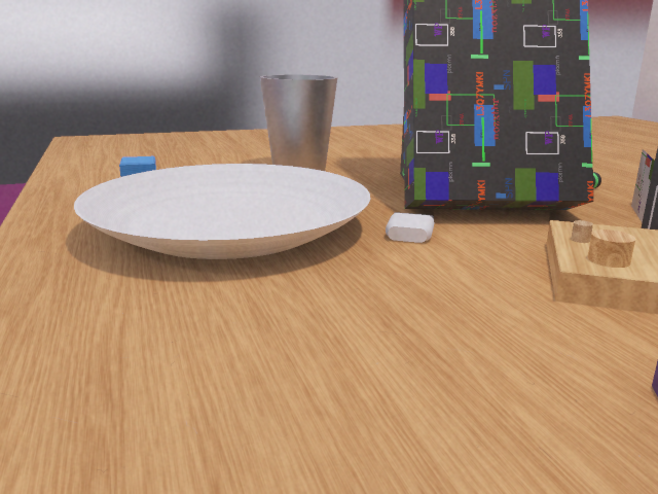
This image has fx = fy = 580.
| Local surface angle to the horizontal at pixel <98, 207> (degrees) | 37 |
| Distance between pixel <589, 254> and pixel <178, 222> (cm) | 25.4 |
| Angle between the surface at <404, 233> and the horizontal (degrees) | 89 |
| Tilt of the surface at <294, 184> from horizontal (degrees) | 34 |
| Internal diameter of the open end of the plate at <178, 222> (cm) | 18.7 |
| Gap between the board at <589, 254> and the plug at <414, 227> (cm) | 7.1 |
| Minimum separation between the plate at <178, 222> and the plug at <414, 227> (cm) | 1.9 |
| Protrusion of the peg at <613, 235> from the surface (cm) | 1.3 |
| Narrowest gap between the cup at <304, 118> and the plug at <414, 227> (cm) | 15.6 |
